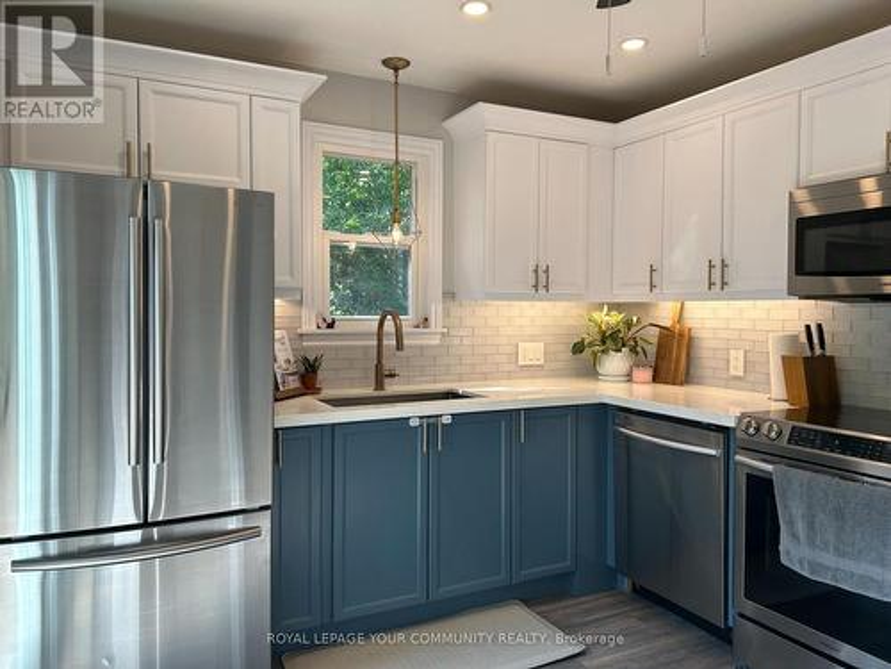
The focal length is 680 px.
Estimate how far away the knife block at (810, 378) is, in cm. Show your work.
Opposite edges: (784, 381), (837, 381)
Actual span ≈ 21.9 cm
Span in pixels = 837 - 784 = 53 px
Distance from the camera = focal length × actual span / span in pixels = 680 × 21.9 / 53 = 281.0 cm
